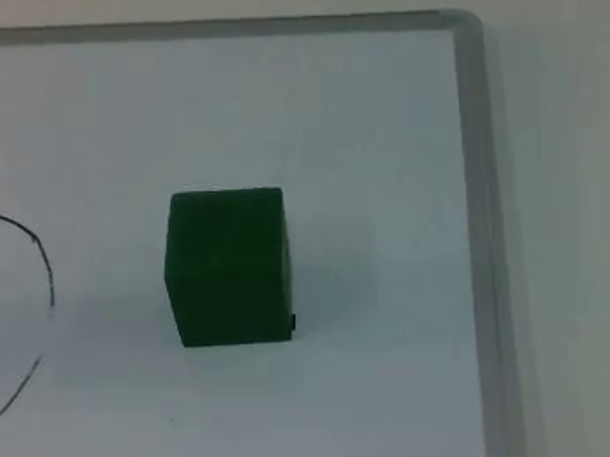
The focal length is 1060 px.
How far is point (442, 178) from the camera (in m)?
0.526
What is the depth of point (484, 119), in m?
0.552
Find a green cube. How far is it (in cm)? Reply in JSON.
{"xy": [226, 235], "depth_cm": 43.8}
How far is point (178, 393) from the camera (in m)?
0.453
